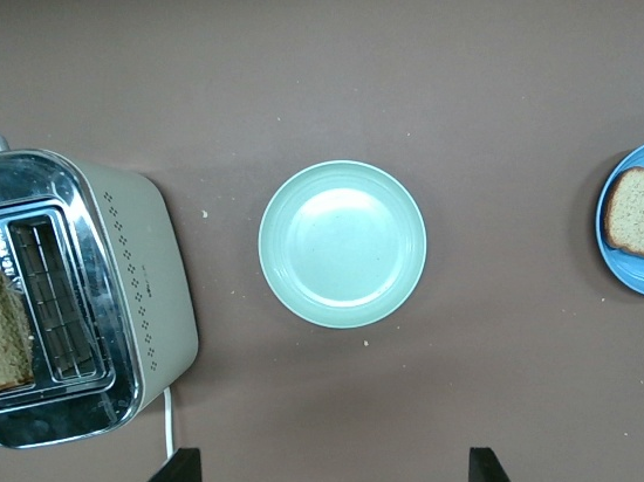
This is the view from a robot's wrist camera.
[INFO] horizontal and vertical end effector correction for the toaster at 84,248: 221 mm to the left and 74 mm up.
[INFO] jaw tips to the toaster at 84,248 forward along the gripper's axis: 213 mm.
